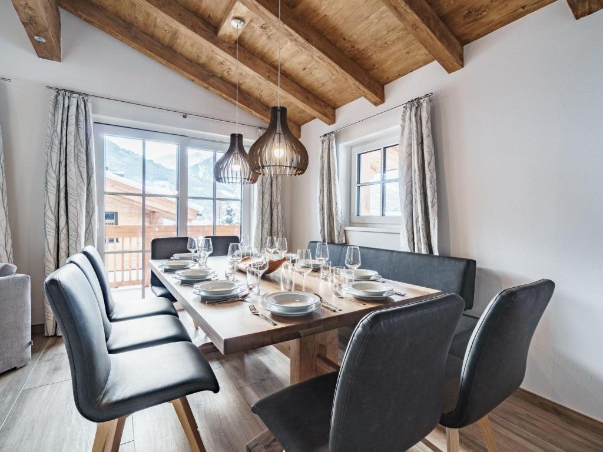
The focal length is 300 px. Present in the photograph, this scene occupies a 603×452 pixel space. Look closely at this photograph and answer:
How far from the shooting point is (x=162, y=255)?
2.73 meters

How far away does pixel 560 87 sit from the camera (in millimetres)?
1703

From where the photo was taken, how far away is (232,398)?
181cm

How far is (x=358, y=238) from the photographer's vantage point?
10.3ft

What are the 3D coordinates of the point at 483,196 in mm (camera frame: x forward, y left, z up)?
(2072, -1251, 201)

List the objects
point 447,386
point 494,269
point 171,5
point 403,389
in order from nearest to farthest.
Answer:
point 403,389 < point 447,386 < point 494,269 < point 171,5

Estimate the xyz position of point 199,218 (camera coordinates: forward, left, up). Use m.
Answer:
(3.61, 1.23, 0.09)

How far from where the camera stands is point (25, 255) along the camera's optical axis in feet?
8.95

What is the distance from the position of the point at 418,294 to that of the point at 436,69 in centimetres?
182

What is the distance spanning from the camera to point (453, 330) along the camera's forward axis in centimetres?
83

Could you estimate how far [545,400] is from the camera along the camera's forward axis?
5.83 ft

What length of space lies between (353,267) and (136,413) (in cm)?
146

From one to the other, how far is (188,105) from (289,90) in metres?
1.21

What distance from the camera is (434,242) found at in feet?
7.38

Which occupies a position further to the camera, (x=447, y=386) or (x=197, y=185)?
(x=197, y=185)

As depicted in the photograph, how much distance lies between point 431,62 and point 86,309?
8.89ft

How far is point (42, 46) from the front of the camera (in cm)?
258

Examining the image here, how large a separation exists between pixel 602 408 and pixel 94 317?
8.12ft

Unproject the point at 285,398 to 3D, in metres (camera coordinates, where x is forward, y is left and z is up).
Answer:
(1.05, 0.06, -0.60)

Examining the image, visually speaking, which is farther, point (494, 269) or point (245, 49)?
point (245, 49)

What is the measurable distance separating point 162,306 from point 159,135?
2.11 metres

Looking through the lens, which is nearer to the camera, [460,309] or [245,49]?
[460,309]

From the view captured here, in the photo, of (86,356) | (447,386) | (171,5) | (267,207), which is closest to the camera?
(86,356)
